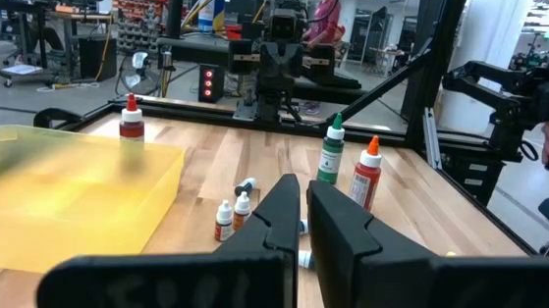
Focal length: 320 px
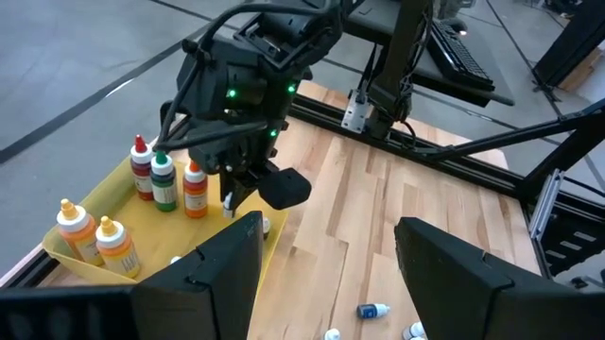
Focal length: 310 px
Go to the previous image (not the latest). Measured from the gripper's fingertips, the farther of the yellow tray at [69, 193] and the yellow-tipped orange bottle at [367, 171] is the yellow tray.
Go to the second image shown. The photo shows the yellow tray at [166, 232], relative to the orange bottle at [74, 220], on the right.
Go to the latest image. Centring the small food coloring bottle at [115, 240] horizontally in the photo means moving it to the right.
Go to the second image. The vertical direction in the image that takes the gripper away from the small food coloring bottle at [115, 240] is up.
